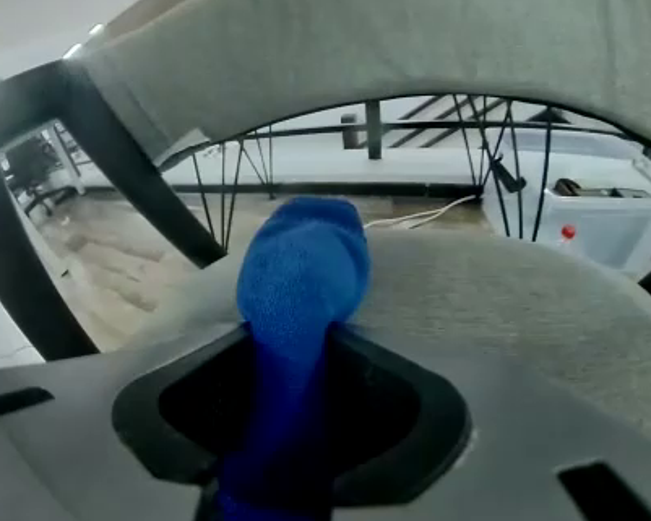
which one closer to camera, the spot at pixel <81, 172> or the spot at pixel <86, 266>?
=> spot at pixel <86, 266>
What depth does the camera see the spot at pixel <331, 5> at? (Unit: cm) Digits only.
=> 14.7
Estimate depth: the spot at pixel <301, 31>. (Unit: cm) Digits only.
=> 16.0
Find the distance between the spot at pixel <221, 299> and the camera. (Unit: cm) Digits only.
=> 17.5
